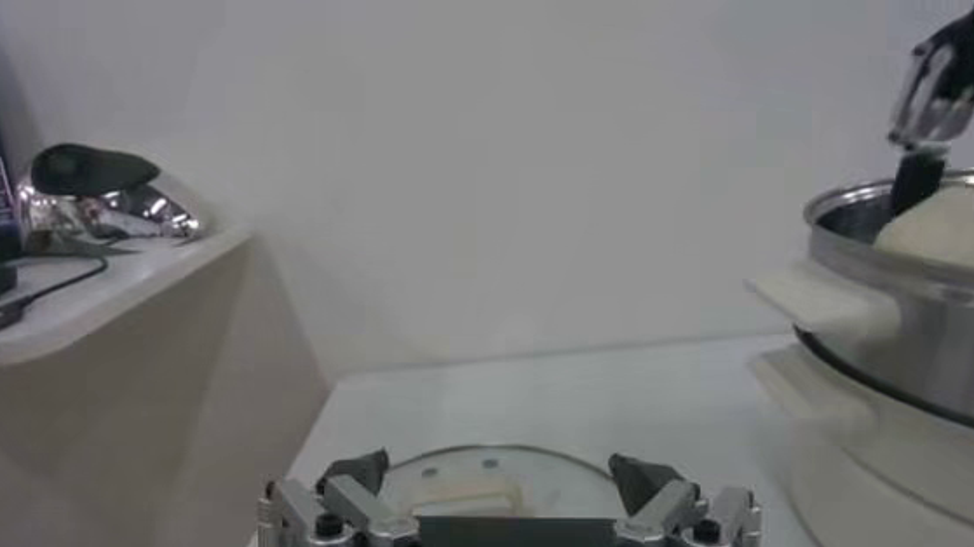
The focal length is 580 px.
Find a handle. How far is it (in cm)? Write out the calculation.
Position in the image: (831, 305)
Opposite edges: (763, 276), (894, 333)
Size in pixels = √((894 − 763)² + (333 − 276)²) = 143 px
True size ≈ 7.5 cm
Distance from the camera = focal length × true size / size in pixels = 580 × 7.5 / 143 = 30.4 cm
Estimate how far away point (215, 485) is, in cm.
80.8
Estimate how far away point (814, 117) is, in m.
0.600
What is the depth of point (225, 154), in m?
0.641
